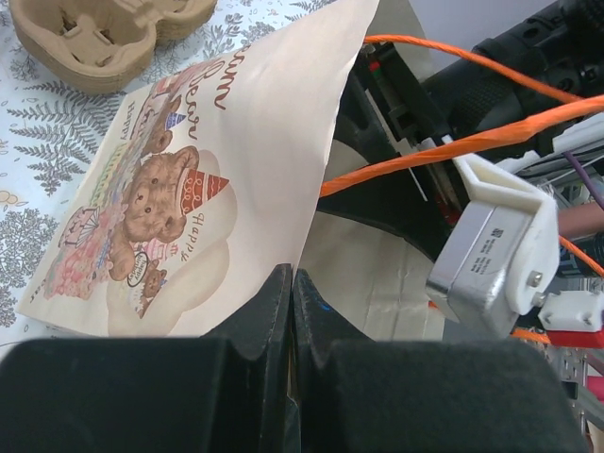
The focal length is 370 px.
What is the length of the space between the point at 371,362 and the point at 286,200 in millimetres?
114

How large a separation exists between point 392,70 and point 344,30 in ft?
0.123

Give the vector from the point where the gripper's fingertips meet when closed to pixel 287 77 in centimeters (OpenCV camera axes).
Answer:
(-0.2, -8.1, 0.3)

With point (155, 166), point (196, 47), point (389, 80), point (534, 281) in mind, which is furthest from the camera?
point (196, 47)

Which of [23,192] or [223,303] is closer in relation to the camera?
[223,303]

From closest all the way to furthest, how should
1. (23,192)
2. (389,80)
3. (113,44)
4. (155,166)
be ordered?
(389,80) < (155,166) < (23,192) < (113,44)

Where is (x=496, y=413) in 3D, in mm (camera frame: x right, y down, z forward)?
(16, 15, 29)

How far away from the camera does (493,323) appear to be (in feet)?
0.410

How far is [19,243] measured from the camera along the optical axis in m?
0.322

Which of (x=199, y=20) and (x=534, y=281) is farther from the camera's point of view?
(x=199, y=20)

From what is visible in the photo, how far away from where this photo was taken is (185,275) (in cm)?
16.6

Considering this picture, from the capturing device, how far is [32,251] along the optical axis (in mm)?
326

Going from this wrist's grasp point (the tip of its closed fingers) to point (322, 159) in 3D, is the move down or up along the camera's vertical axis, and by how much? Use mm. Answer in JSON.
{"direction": "up", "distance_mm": 44}

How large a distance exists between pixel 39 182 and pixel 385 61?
1.078ft

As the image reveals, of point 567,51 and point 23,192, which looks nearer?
point 567,51

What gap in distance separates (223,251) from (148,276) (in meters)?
0.048

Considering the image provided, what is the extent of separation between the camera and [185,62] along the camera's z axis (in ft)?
1.482

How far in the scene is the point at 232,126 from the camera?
0.167m

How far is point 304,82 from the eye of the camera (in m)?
0.148

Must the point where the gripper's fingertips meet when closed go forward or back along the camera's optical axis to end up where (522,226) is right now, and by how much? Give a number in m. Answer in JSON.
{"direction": "back", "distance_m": 0.026}

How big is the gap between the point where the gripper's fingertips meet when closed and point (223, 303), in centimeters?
3.0

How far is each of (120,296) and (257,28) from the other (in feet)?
1.508

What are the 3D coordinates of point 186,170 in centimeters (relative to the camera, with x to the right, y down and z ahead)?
(-5.4, -3.0, 18.5)

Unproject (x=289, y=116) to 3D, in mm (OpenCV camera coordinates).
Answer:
(-2, -45, 147)

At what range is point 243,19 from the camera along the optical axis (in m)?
0.511

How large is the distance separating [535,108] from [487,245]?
0.263ft

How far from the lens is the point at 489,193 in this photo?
0.134m
